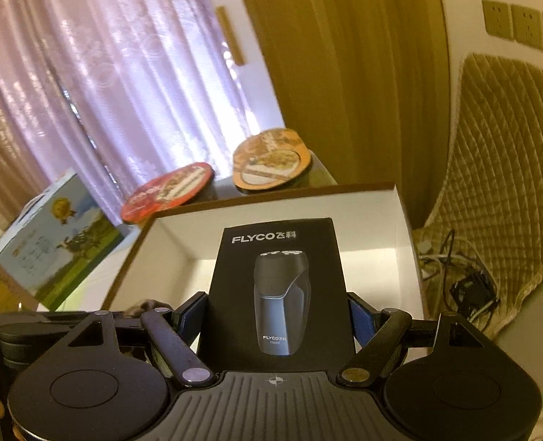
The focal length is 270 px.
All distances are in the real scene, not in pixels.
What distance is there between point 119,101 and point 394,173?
1182 mm

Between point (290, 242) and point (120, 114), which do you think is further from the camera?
point (120, 114)

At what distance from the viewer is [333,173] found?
654mm

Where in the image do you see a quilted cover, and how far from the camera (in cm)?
[502, 168], 42.8 cm

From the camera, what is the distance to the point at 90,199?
464mm

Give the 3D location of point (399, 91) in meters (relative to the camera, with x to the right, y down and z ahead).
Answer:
(0.304, -0.312, 0.545)

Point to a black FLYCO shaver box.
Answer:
[276,288]

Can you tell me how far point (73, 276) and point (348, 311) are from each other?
596 millimetres

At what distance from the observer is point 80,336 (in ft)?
0.21

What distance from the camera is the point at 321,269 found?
0.12 meters

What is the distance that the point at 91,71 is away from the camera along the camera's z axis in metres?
0.89

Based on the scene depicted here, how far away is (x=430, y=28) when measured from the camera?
17.58 inches

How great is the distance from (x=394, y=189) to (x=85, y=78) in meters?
1.32

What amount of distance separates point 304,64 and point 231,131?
2.765ft

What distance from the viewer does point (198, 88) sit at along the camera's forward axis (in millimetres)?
1093

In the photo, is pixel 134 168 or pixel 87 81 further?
pixel 134 168

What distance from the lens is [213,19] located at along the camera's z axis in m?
0.92

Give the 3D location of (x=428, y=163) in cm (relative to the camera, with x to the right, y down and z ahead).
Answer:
(46.4, -17.5, 69.9)

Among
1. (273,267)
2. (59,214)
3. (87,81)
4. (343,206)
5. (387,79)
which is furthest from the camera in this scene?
(87,81)
